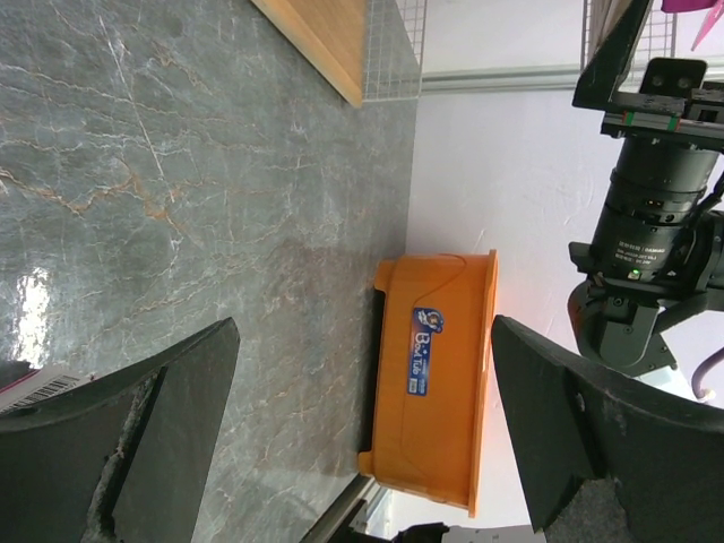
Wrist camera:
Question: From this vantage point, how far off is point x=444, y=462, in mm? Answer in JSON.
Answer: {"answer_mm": 587}

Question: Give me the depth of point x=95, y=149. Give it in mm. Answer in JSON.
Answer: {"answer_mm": 202}

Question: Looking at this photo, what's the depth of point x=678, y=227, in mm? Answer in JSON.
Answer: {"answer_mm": 309}

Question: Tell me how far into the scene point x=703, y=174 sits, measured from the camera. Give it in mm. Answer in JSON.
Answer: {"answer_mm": 286}

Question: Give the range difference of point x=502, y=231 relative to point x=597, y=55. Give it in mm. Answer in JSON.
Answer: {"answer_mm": 577}

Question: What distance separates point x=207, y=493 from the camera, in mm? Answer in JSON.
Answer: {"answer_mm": 300}

